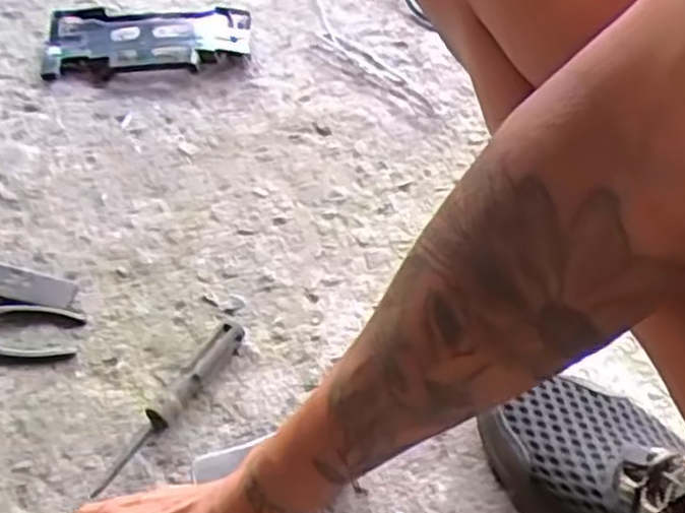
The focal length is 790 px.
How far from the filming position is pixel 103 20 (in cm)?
80.6

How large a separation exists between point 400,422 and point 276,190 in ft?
1.312

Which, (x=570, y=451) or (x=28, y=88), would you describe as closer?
(x=570, y=451)

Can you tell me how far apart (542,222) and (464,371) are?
0.066 meters

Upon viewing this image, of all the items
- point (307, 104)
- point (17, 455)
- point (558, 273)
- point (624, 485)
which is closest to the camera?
point (558, 273)

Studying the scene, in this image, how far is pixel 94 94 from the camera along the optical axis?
0.779 meters

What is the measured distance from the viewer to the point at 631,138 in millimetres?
240

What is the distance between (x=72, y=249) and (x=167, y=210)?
0.085m

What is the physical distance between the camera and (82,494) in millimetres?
511

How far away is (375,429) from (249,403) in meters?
0.245

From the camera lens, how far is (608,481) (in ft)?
1.504

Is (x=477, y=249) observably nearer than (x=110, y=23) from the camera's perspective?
Yes

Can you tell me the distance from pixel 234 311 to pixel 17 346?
0.161m

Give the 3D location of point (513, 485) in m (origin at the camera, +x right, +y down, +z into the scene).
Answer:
(0.109, 0.146, 0.504)

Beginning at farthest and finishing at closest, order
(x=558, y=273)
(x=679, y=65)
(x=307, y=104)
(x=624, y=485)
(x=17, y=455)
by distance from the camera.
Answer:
(x=307, y=104)
(x=17, y=455)
(x=624, y=485)
(x=558, y=273)
(x=679, y=65)

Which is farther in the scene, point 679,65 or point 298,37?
point 298,37

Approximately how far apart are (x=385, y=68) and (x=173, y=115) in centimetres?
22.2

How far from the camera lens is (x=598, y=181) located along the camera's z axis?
0.251 metres

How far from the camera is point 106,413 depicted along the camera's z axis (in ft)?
1.805

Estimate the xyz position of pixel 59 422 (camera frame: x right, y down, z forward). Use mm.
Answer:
(-195, 114, 545)

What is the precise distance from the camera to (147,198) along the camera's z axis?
2.261 ft

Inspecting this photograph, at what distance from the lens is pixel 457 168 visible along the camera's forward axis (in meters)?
0.727

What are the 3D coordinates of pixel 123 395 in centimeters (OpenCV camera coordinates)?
(-15.6, 9.9, 56.1)
